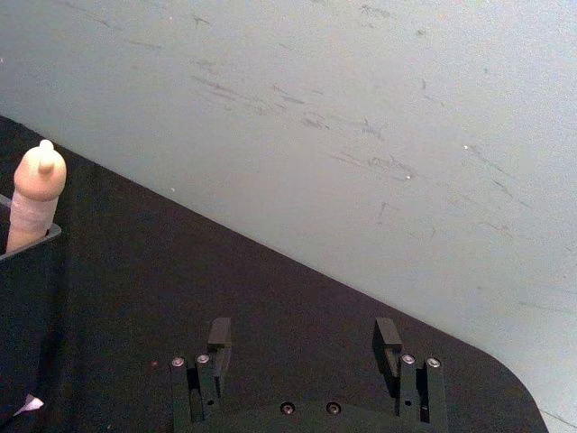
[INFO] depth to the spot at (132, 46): 416 mm.
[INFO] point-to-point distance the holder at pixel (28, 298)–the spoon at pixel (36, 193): 58 mm.
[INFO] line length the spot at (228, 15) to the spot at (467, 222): 341 mm.
